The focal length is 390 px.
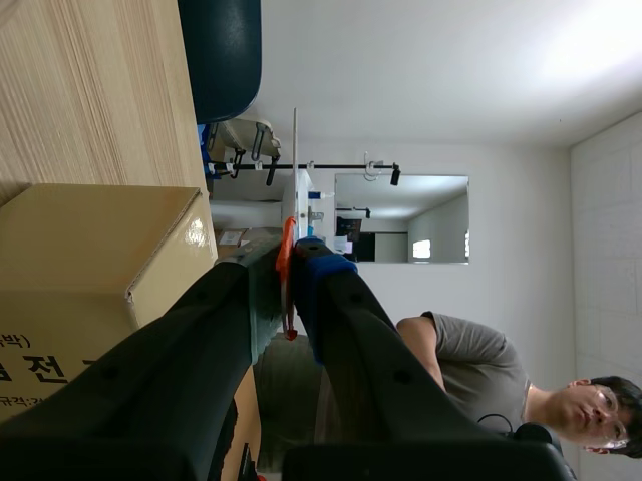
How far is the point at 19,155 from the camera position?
0.23 meters

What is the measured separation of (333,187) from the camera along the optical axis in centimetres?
260.0

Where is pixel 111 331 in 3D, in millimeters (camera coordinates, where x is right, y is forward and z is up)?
(-92, 167, -40)

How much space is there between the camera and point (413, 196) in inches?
116.28

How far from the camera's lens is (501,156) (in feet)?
8.38

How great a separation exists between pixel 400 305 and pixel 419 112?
1211 millimetres

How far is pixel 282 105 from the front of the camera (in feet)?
6.83

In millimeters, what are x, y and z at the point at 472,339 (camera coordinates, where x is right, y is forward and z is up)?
(339, 905, -234)

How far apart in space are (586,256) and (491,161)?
81.7 cm

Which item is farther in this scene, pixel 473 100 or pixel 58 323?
pixel 473 100

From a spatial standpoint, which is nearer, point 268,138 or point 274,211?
point 268,138

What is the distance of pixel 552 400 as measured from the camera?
898 mm

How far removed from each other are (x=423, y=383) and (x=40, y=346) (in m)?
0.18

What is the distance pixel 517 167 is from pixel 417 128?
2.461 feet

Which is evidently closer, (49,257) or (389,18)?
(49,257)

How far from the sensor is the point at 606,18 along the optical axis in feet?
4.36

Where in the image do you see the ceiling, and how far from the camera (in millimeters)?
(593, 51), 1510 millimeters

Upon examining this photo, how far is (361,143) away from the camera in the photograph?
2.62m
